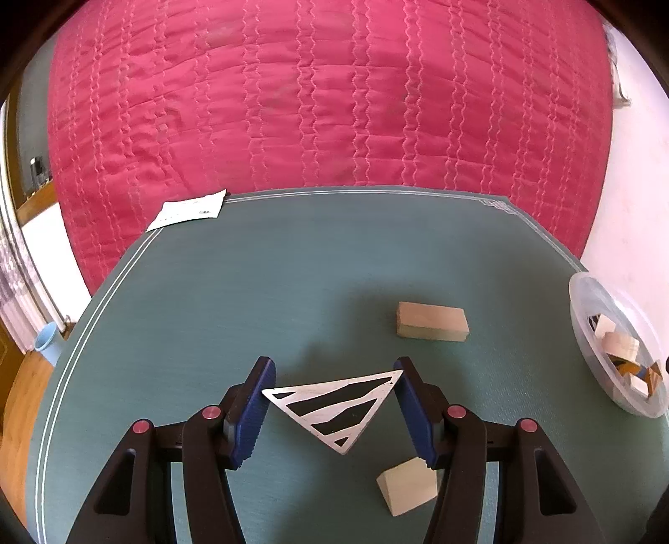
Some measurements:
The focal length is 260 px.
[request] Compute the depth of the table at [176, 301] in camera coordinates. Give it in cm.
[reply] approximately 23.4cm
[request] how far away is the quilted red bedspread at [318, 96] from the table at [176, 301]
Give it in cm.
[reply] approximately 41.6cm
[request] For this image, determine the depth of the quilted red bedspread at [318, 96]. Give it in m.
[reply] approximately 0.371m
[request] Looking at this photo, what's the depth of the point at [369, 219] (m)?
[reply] approximately 0.367m
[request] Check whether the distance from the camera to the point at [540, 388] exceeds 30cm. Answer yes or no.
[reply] no
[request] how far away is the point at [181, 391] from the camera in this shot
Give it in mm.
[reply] approximately 159mm
